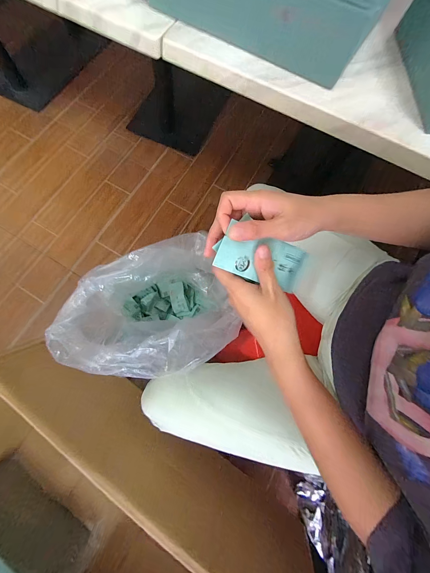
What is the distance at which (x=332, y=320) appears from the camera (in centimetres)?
45.5

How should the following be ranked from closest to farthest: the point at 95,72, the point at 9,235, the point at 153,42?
the point at 153,42 < the point at 9,235 < the point at 95,72

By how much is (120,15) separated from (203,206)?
75.1 cm

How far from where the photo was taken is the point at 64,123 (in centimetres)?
117.0

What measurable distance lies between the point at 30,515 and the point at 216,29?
123.8 centimetres

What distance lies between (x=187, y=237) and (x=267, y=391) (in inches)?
14.09

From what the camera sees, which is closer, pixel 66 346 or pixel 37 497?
pixel 66 346

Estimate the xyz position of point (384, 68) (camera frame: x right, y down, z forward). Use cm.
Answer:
(28.1, -36.7, 40.3)

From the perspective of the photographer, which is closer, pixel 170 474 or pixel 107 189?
pixel 170 474

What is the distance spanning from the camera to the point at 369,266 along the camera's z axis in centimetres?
46.3

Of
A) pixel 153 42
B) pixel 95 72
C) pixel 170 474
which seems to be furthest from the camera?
pixel 95 72

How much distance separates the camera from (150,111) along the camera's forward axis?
1.113 meters

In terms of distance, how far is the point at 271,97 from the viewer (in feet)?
1.267

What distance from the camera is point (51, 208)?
101.5cm

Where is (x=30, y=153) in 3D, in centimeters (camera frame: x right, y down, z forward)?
(-87.2, -63.2, 105.0)

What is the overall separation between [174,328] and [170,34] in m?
0.531

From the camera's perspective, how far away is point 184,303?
84.1 centimetres

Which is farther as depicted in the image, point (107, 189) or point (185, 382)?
point (107, 189)

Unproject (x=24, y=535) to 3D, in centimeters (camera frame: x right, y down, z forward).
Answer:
(-49.6, 63.8, 67.1)

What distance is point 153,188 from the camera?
1117 millimetres

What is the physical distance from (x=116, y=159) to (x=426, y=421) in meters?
1.314

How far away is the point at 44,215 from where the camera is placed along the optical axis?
100.0 centimetres

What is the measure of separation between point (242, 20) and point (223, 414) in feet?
2.048
